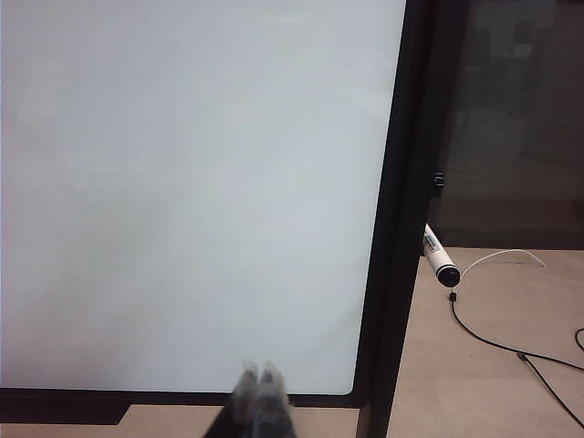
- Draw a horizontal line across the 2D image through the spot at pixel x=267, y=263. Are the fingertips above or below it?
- The fingertips appear below the spot at pixel x=267, y=263 in the 2D image.
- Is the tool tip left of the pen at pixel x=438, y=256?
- Yes.
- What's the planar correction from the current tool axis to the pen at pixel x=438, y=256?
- You'd move 11.0 cm right and 10.5 cm down.
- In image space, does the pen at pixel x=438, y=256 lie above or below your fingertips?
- In the frame, the pen at pixel x=438, y=256 is above the fingertips.
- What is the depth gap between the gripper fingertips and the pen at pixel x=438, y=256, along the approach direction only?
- 18.9 cm from the fingertips.
